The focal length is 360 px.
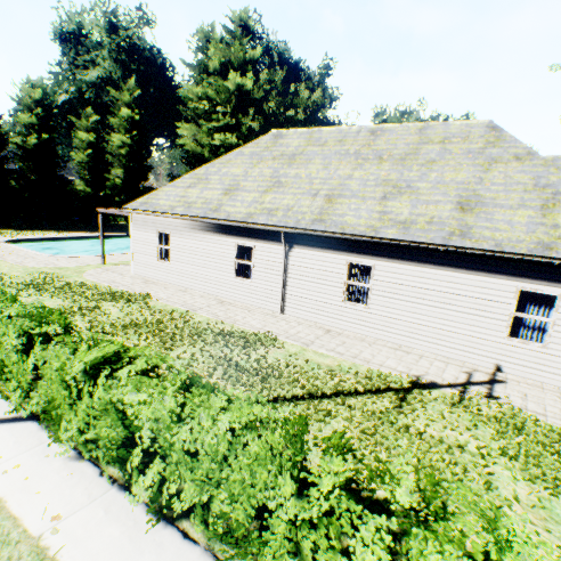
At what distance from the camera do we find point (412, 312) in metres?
11.8

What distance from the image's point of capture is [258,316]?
1400 centimetres

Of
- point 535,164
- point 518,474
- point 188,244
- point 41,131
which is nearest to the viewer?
point 518,474

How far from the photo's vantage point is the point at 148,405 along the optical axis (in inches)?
185

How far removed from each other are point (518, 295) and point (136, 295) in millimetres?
13731

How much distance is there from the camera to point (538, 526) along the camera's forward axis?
531 centimetres

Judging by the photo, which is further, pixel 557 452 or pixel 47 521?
pixel 557 452

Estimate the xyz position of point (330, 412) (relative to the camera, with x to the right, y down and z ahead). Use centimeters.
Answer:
(106, 284, 774)

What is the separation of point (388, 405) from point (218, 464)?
5.43m

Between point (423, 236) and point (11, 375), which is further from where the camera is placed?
point (423, 236)

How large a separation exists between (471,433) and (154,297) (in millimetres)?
12486

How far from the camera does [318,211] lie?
13.6 metres

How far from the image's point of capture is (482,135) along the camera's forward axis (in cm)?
1386

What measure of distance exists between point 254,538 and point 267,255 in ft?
37.8

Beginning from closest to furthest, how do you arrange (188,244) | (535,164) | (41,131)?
(535,164), (188,244), (41,131)

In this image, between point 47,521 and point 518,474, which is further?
point 518,474

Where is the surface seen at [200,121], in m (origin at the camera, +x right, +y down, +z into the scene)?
(-9.67, -18.93, 44.38)

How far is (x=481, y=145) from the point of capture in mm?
13457

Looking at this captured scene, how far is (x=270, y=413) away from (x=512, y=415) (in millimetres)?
6735

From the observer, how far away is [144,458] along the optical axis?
19.6 feet

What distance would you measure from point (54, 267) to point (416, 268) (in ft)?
60.7

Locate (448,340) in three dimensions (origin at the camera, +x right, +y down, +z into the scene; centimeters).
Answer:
(517, 187, 1130)

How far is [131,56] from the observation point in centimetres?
4856
